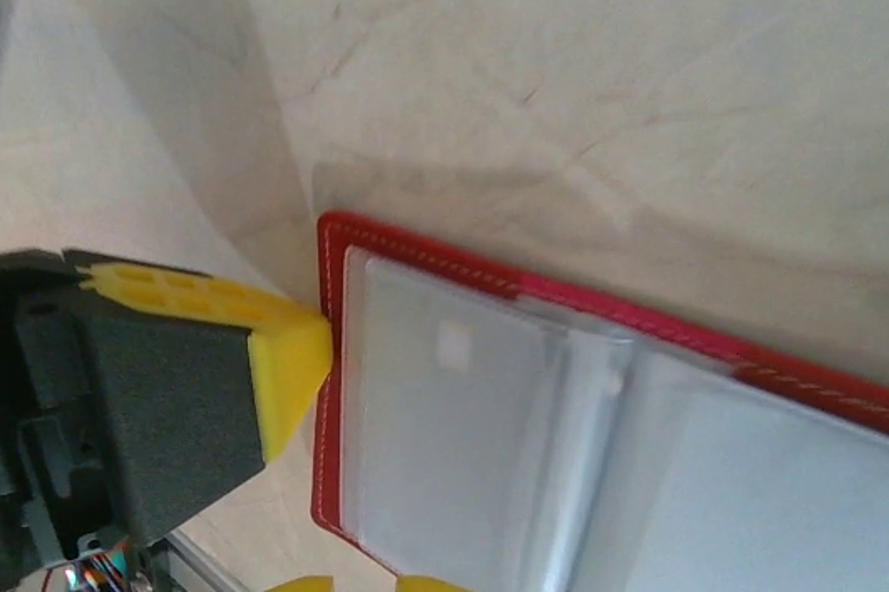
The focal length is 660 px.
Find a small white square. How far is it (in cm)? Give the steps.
Pixel: (454, 347)
Edge pixels: (454, 321), (454, 370)
Apparent size = 370 - 321 = 49 px
Real size ~ 1.1 cm
Depth = focal length * real size / apparent size = 660 * 1.1 / 49 = 14.8 cm
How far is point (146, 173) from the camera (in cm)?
22.0
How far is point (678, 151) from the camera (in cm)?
10.8
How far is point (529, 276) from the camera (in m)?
0.13
